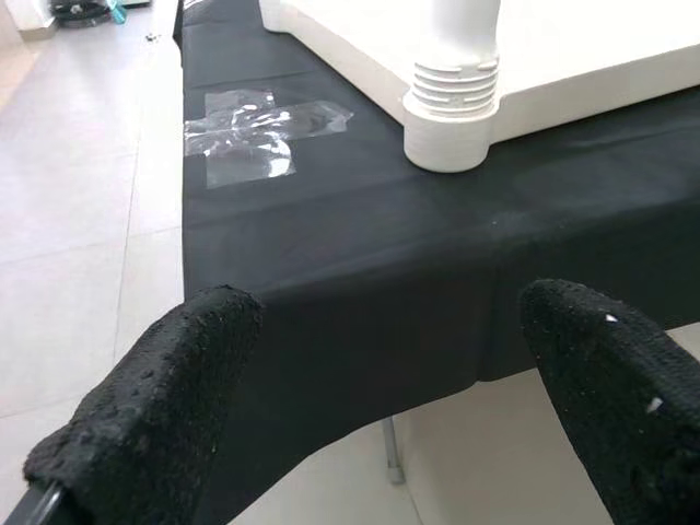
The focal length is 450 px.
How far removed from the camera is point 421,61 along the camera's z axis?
0.302 metres

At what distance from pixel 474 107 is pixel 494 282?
12.2 cm

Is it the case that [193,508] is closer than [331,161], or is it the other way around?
[193,508]

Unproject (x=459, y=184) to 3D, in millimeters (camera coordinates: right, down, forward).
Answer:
(78, -58, 322)

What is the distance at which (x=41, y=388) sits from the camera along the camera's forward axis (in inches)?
37.43

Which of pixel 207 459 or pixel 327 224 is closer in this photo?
pixel 207 459

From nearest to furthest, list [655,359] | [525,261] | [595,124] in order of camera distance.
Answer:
[655,359] → [525,261] → [595,124]

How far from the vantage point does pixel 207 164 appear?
0.371m

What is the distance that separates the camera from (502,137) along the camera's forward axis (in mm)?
347

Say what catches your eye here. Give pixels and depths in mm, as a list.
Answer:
- threaded corner socket [451, 119]: 310 mm

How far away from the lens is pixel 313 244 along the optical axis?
28.7 centimetres

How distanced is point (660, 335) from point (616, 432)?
0.017m

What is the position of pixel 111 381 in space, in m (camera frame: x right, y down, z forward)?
(-0.035, 0.017, 0.064)

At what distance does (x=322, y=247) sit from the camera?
28.3cm

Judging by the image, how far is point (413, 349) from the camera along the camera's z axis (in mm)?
296

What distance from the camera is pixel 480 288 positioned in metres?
0.283

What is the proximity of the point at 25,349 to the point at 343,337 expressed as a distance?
106.2cm

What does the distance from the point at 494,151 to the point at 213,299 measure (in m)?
0.313
